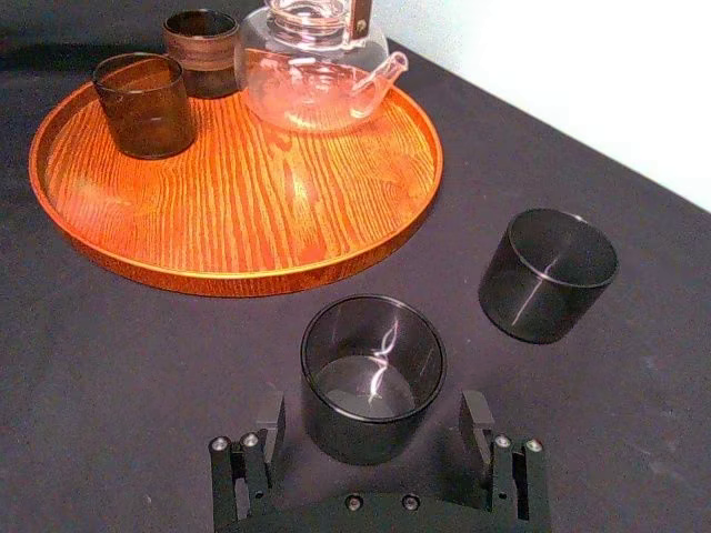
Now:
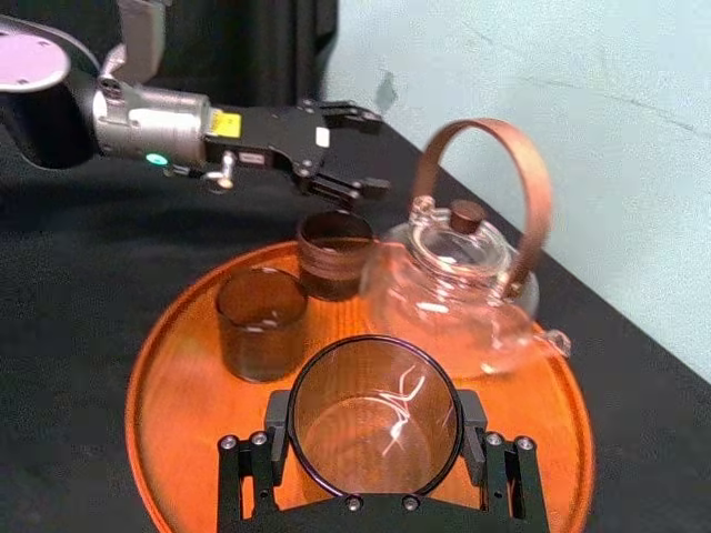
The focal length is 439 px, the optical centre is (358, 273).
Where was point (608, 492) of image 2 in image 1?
[459, 187]
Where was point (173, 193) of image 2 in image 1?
[16, 30]
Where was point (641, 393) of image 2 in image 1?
[485, 128]
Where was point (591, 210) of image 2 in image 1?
out of view
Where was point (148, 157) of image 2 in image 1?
out of view
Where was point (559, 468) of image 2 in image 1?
[421, 176]
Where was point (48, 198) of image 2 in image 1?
out of view
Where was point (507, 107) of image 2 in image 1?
out of view
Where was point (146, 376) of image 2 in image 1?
[44, 168]
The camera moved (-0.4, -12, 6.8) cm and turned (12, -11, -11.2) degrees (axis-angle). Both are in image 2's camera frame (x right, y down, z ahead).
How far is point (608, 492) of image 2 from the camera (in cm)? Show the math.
In image 1: (459, 187)
Lens distortion: small
With the camera's turn undone = (459, 187) rotated by (-12, 11, 11.2) degrees = (557, 308)
Disparity in y = 308 - 492 = -184 px
Pixels from centre = 308 - 273 = 35 px
Depth = (focal length × move down - pixels from centre × move ahead) / disparity = (439 × (-12) - 35 × 6.8) / (-184) = (-5268 - 238) / (-184) = -5506 / (-184) = 29.9 cm
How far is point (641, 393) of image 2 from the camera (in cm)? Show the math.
In image 1: (485, 128)
Lens distortion: small
With the camera's turn undone = (485, 128) rotated by (-12, 11, 11.2) degrees = (594, 253)
Disparity in y = 253 - 393 = -140 px
Pixels from centre = 253 - 273 = -20 px
Depth = (focal length × move down - pixels from centre × move ahead) / disparity = (439 × (-12) - (-20) × 6.8) / (-140) = (-5268 - (-136)) / (-140) = -5132 / (-140) = 36.7 cm
